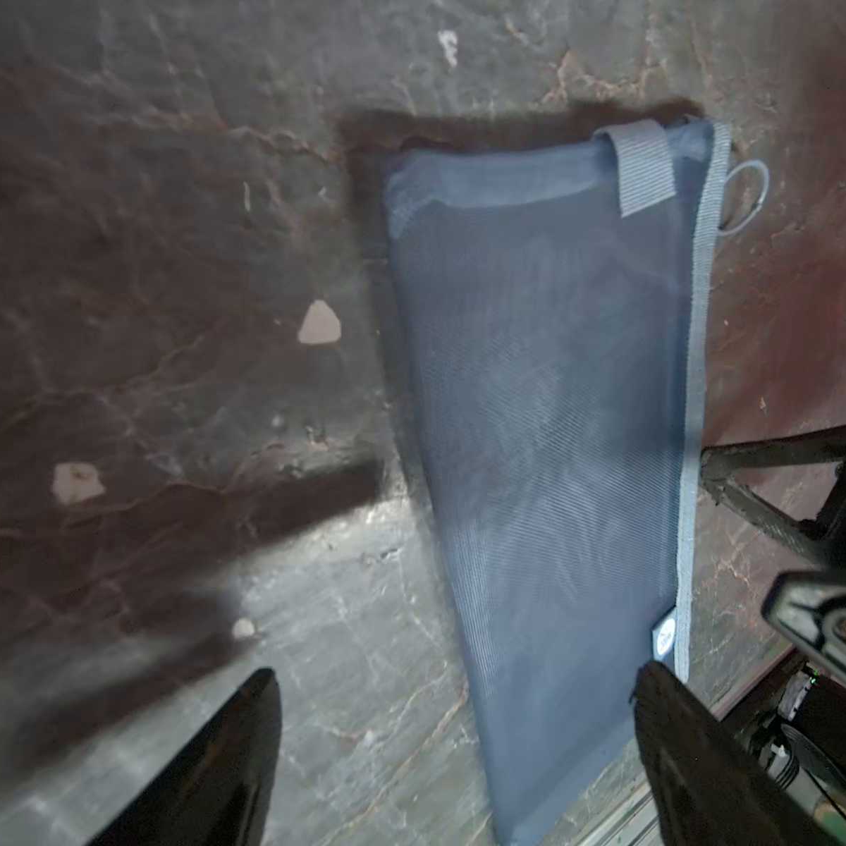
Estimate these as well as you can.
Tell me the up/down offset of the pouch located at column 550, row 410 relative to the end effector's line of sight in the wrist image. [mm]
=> 27 millimeters up
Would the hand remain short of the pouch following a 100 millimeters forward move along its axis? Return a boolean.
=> false
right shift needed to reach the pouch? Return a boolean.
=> true
